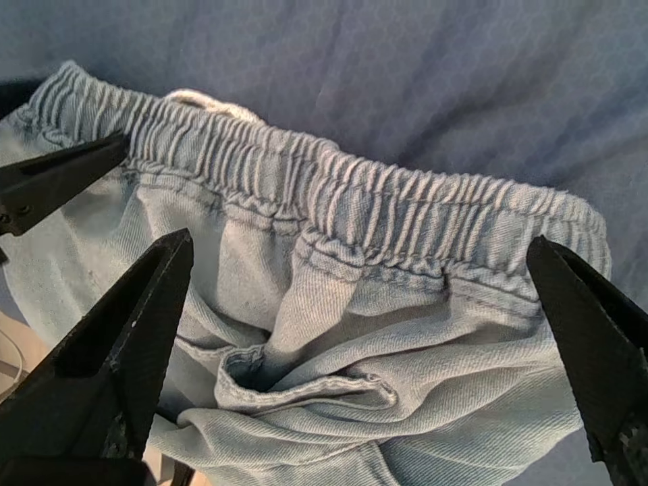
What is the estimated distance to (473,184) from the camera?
167 millimetres

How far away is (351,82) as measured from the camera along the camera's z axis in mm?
181

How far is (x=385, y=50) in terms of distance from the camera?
0.172 meters

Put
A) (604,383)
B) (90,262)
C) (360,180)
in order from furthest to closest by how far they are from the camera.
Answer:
(90,262)
(360,180)
(604,383)

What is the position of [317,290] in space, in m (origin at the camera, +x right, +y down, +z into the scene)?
(-0.003, 0.020, 0.185)

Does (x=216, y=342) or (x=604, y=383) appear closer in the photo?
(x=604, y=383)

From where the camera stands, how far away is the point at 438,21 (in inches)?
6.48

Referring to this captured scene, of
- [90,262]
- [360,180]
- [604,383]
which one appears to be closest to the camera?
[604,383]

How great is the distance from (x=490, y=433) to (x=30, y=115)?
0.919 feet

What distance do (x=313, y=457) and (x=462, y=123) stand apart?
18.1 centimetres

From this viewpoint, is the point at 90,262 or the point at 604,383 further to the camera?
the point at 90,262

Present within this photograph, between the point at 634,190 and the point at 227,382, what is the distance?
0.212 metres

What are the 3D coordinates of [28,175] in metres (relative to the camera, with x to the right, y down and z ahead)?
(-0.135, -0.031, 0.199)

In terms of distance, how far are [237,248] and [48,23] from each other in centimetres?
14.7

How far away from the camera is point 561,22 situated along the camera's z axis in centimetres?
16.5

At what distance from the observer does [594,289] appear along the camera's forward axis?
9.0 cm

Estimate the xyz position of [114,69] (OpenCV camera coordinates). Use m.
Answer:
(-0.102, -0.085, 0.213)

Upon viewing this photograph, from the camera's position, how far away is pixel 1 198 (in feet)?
0.617

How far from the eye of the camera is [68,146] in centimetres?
22.8

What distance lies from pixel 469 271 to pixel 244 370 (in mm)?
127

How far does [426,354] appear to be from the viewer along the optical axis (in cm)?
18.5

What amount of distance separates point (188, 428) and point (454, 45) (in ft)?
0.773
